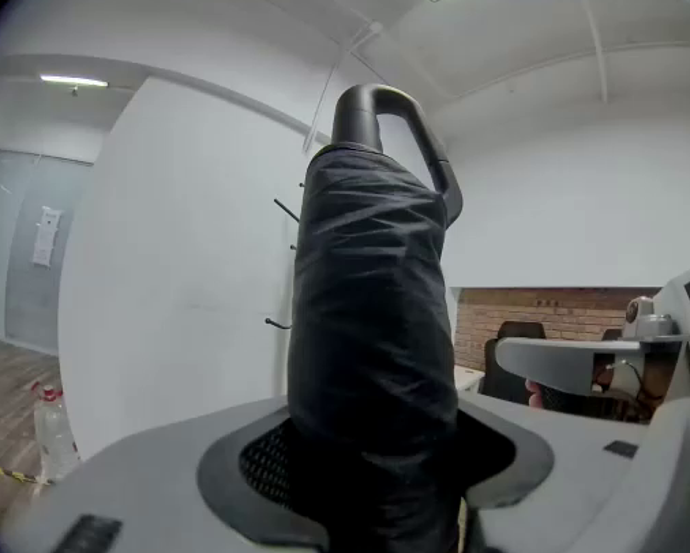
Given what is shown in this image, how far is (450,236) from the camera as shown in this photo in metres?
1.92

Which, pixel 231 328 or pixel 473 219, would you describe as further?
pixel 473 219

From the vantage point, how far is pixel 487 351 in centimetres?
135.2

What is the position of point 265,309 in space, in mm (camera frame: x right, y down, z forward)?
(-431, 172, 1086)

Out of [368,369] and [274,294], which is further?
[274,294]

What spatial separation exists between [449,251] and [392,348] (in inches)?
83.90

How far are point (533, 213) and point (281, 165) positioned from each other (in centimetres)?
199.0

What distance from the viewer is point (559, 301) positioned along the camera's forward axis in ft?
3.63

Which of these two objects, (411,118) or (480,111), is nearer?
(411,118)

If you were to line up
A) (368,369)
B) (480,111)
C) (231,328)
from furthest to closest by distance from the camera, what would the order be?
(480,111) > (231,328) > (368,369)

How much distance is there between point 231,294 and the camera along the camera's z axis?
3.282ft

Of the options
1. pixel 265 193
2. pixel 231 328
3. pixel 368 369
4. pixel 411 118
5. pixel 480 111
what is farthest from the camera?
pixel 480 111

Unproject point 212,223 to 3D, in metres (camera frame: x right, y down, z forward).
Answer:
(-0.676, -0.269, 0.966)

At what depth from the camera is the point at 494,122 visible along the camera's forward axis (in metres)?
1.65

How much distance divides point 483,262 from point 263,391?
1952 mm

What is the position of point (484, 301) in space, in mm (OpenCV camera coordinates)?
(1310, 226, 1653)

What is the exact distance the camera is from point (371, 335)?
6.1cm

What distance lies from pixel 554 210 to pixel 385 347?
209.0cm

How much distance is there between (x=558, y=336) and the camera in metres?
1.05

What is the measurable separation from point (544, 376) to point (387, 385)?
124mm

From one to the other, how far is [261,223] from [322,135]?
0.76 meters

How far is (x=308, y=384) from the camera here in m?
0.07

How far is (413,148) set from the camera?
1.82 metres
